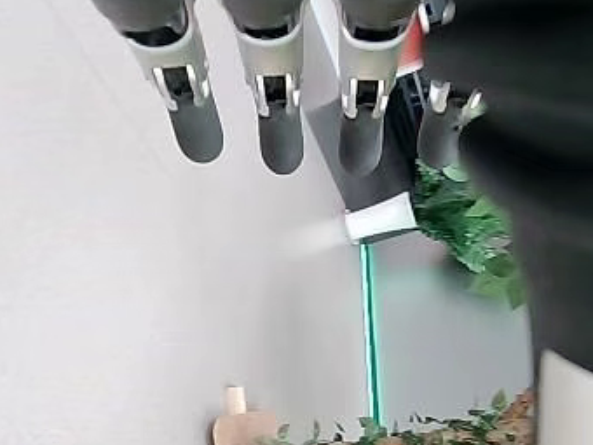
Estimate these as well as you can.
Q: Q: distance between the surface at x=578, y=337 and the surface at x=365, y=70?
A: Just about 4.6 inches.
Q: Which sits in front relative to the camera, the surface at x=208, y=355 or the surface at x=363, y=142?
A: That would be the surface at x=363, y=142.
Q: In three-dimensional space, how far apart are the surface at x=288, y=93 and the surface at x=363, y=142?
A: About 1.2 inches, straight-line.
